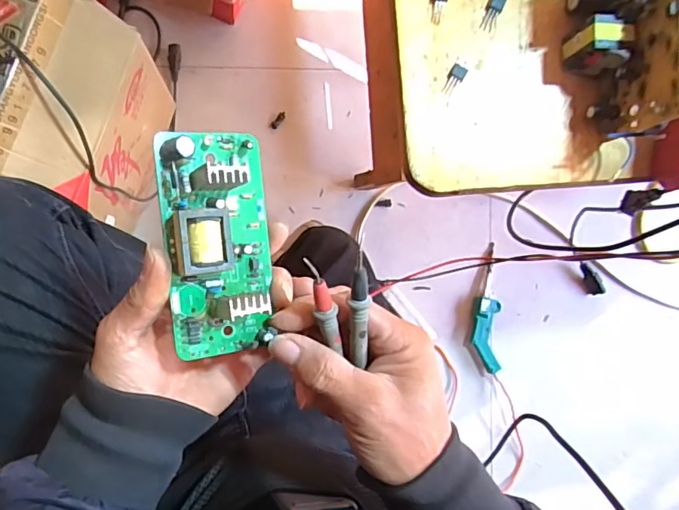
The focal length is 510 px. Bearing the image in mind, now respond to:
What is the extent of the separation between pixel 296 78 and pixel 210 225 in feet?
2.246

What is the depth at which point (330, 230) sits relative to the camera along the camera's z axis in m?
0.708

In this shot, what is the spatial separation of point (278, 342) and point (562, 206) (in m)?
0.813

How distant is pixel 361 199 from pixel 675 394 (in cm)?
64.8

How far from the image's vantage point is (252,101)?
880 mm

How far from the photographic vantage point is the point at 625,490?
940mm

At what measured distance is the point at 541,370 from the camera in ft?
3.080

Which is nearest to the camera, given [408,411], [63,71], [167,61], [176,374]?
[408,411]

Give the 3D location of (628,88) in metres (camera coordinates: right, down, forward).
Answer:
(0.180, -0.105, 0.348)

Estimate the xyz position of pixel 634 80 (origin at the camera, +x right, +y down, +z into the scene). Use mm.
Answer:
(181, -108, 343)

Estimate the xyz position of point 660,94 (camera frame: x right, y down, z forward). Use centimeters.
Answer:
(18.6, -9.3, 32.5)

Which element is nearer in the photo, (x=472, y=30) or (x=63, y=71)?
(x=472, y=30)

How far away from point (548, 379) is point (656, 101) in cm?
70.1

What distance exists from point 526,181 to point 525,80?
6.9 cm

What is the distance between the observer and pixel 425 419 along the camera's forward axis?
0.288 m

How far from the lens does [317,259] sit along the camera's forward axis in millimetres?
653

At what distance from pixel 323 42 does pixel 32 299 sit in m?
0.665

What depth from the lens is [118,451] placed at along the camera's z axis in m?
0.287

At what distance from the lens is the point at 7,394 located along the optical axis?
1.327 feet

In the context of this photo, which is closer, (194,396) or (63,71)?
(194,396)

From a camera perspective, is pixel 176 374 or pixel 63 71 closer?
pixel 176 374

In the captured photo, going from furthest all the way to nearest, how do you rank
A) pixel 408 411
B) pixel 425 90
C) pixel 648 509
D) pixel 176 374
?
pixel 648 509
pixel 425 90
pixel 176 374
pixel 408 411

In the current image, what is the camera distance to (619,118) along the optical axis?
356 millimetres
